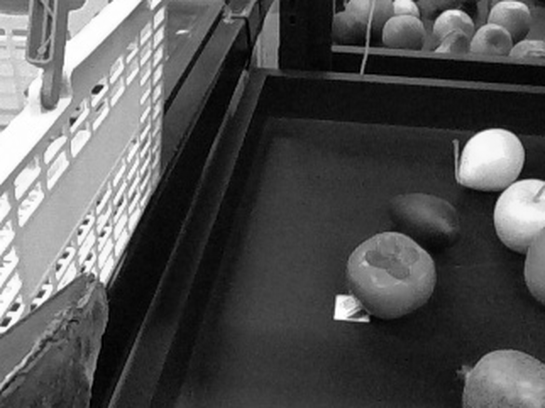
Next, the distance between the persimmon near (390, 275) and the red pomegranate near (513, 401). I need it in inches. 6.6
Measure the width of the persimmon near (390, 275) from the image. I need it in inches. 3.2
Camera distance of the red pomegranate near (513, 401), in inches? 20.2
